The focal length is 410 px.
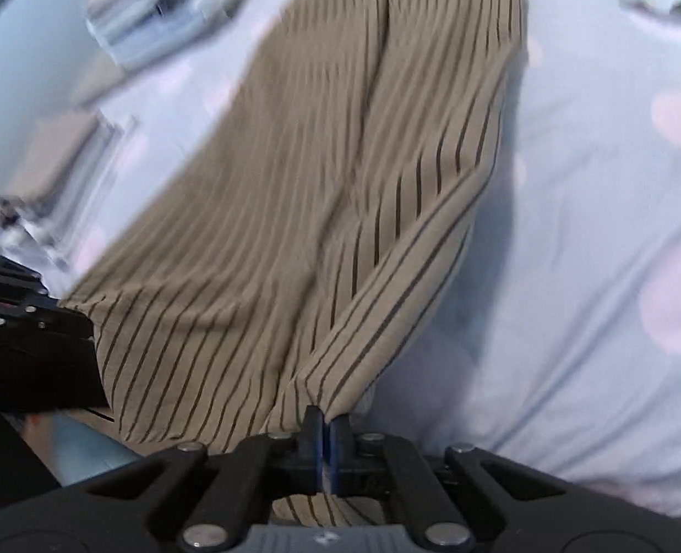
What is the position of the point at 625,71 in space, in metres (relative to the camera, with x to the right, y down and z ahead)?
(0.210, -0.161, 0.231)

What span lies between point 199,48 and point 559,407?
0.635 m

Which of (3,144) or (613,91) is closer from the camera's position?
(613,91)

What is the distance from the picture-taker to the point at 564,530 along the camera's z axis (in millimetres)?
51

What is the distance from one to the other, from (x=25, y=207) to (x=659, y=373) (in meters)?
0.685

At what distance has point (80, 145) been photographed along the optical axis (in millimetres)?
508

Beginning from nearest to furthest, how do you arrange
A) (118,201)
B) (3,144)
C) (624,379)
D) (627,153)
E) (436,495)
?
1. (436,495)
2. (624,379)
3. (627,153)
4. (118,201)
5. (3,144)

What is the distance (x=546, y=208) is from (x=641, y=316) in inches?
3.13

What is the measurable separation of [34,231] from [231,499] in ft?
1.953

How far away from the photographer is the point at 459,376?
0.658 ft

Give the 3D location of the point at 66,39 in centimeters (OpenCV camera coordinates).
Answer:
(-98.4, -92.0, 111.2)

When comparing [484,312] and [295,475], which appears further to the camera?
[484,312]

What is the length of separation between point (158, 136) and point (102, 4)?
36.0 cm

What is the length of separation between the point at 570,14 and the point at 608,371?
30.9cm

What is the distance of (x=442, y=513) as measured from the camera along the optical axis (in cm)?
5.9

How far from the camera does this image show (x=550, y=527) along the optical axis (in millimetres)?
52

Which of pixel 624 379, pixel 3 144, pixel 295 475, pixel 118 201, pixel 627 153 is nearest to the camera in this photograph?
pixel 295 475

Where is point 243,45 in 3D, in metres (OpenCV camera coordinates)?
(-0.119, -0.297, 0.464)

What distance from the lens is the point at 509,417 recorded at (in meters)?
0.184

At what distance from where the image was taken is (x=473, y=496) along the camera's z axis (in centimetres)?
6.8

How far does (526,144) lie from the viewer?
235 mm

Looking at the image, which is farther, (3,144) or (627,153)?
(3,144)

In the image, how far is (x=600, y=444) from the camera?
16.0cm
